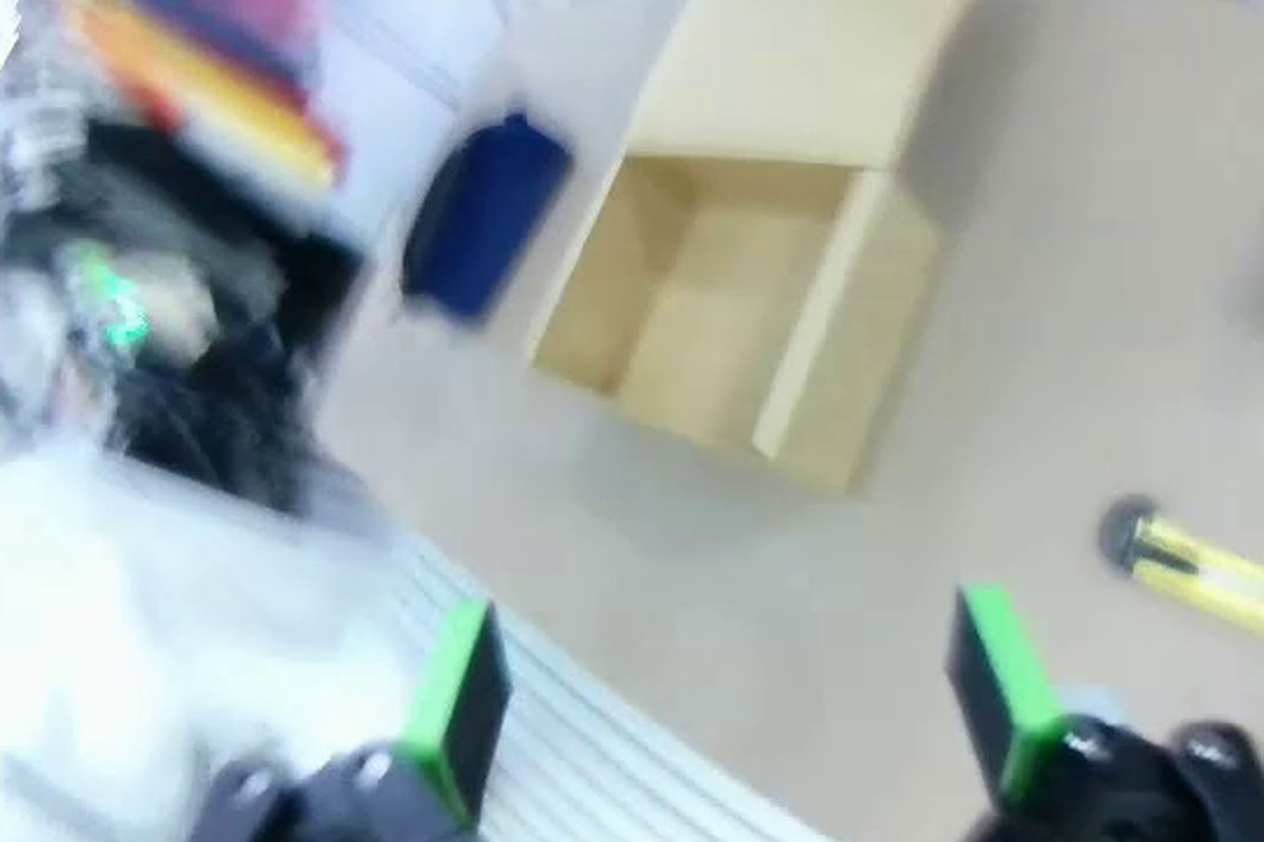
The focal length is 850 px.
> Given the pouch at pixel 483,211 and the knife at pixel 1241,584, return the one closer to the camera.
the knife
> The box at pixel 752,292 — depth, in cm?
61.1 centimetres
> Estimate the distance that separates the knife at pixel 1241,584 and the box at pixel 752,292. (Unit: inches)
15.1 inches
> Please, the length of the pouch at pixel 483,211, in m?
0.204 metres
